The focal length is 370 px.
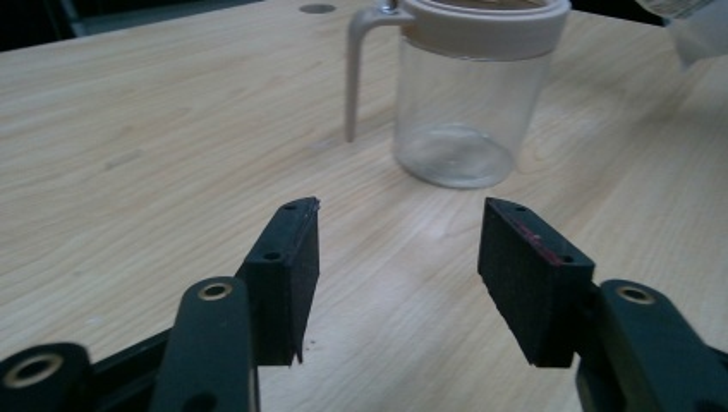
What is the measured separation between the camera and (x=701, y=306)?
0.519 ft

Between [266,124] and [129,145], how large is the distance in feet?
0.298

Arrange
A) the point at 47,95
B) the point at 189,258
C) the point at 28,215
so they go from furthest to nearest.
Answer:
1. the point at 47,95
2. the point at 28,215
3. the point at 189,258

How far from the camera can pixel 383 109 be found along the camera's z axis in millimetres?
288

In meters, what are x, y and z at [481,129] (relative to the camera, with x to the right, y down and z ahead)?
(0.060, -0.039, 0.190)

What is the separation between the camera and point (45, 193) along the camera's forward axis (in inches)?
8.26

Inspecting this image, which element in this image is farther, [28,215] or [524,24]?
[28,215]

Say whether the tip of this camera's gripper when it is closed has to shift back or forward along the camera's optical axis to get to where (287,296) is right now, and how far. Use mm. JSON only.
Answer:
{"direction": "back", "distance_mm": 42}

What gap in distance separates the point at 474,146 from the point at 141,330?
0.576 feet

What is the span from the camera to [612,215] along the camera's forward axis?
0.657ft

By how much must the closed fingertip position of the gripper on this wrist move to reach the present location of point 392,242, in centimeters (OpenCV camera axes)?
(0.4, 1.1, 7.1)

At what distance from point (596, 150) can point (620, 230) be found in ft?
0.257

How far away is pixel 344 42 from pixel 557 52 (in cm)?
22.3

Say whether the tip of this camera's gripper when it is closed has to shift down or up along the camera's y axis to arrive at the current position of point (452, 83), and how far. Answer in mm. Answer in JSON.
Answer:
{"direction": "up", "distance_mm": 67}

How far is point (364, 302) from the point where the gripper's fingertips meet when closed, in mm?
57

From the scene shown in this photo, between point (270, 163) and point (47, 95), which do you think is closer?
point (270, 163)

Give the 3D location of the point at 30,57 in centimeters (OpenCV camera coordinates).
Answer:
(-32.3, -14.4, 35.8)

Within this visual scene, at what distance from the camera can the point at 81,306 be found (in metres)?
0.156

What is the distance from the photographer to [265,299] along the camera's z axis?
0.233 feet

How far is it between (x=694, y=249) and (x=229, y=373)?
0.224m

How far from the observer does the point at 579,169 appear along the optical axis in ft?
0.758

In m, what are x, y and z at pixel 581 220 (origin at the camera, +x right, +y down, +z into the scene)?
(0.115, 0.007, 0.197)

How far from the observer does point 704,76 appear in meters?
0.339

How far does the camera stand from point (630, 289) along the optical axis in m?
0.063

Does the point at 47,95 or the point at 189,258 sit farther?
the point at 47,95

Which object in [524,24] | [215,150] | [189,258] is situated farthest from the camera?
[215,150]

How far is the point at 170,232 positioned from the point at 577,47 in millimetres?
431
